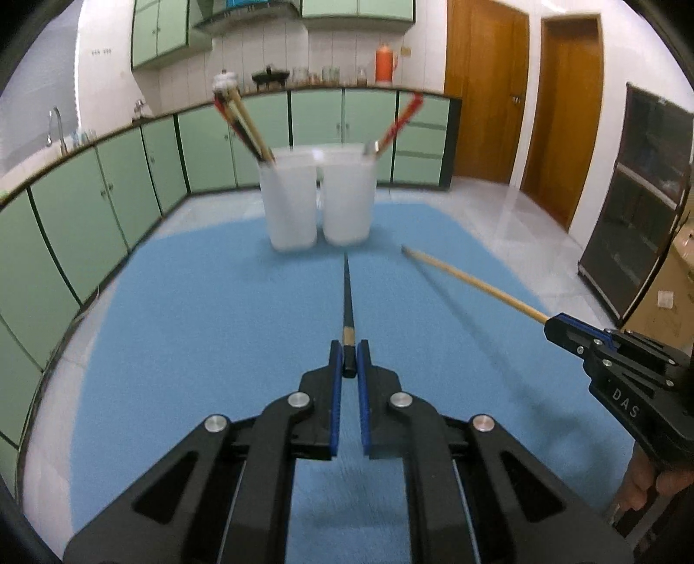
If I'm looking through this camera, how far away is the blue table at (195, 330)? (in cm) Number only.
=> 24.4
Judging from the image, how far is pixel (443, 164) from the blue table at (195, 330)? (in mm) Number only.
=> 1965
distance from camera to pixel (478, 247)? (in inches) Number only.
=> 14.7
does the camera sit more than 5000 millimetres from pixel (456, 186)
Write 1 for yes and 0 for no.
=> 0
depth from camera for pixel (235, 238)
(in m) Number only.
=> 0.377
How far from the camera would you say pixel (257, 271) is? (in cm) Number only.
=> 31.9
